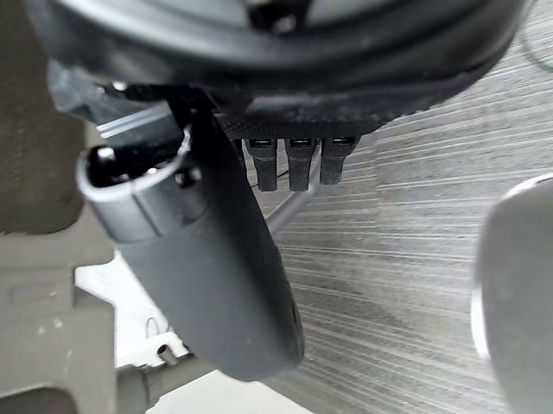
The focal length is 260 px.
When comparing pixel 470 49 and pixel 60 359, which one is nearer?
pixel 470 49

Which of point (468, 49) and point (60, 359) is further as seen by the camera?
point (60, 359)

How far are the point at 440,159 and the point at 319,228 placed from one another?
0.335 m

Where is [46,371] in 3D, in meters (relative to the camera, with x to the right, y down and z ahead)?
(-0.166, 0.114, 0.181)

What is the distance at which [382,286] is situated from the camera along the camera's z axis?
62.1 centimetres

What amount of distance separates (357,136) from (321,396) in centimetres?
82.2

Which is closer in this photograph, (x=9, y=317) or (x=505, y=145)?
(x=9, y=317)

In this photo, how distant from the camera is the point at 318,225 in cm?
74.0

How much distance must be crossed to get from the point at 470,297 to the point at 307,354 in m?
0.459

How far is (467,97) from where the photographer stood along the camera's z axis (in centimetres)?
51.5

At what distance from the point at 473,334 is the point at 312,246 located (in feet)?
1.320

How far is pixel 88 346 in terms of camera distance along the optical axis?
0.677 ft

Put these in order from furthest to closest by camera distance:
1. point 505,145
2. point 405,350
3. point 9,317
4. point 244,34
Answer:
point 405,350 > point 505,145 > point 9,317 > point 244,34

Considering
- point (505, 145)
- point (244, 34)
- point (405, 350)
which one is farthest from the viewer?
point (405, 350)

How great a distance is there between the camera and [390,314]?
0.607 meters

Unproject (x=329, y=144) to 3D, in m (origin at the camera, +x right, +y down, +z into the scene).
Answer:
(0.025, -0.033, 0.129)

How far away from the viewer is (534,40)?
0.447 metres

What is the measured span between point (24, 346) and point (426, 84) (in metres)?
0.259

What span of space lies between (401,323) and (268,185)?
578mm

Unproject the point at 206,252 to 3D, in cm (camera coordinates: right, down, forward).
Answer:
(-1.4, 0.8, 5.1)

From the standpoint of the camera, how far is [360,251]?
65.8cm

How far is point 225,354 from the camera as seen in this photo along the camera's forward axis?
0.213 feet

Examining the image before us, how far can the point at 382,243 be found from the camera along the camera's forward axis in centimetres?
62.2
